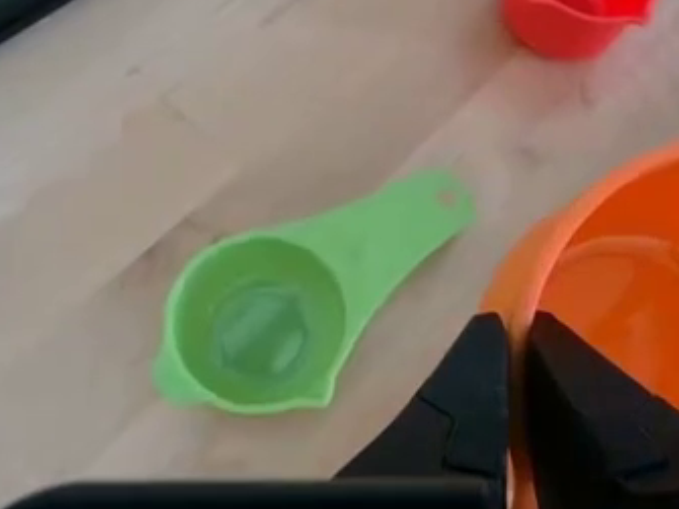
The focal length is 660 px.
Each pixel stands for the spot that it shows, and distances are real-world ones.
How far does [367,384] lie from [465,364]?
18.9 centimetres

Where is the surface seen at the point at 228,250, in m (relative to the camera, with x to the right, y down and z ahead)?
(-0.039, -0.002, 0.246)

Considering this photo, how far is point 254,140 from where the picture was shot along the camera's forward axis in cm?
29.3

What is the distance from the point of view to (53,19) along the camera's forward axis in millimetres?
303

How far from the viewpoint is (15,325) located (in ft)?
0.865

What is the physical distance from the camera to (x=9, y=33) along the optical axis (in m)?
0.296

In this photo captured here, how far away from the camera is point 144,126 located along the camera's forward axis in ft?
0.955

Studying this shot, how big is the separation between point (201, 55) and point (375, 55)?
0.258 feet

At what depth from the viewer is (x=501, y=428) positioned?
64 mm

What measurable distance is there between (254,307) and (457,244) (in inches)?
3.56

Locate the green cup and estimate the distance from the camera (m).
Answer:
(266, 315), 0.262 m

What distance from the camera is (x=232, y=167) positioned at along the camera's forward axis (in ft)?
0.947

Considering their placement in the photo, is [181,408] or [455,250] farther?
[455,250]

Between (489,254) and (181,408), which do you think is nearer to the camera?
(181,408)

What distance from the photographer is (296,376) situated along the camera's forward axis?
24.4cm

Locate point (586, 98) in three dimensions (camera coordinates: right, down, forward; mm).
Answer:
(125, -79, 314)

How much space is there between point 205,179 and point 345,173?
58mm

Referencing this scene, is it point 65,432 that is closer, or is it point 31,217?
point 65,432
